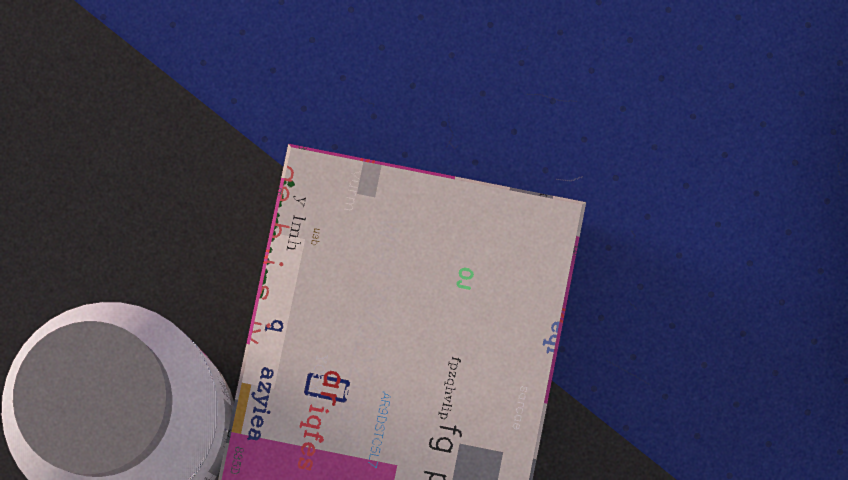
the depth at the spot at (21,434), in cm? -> It's 52.5 centimetres away.
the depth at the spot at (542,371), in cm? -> It's 57.5 centimetres away.
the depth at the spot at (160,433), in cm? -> It's 51.1 centimetres away.
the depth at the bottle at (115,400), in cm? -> It's 50.6 centimetres away.
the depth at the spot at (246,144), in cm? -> It's 61.1 centimetres away.
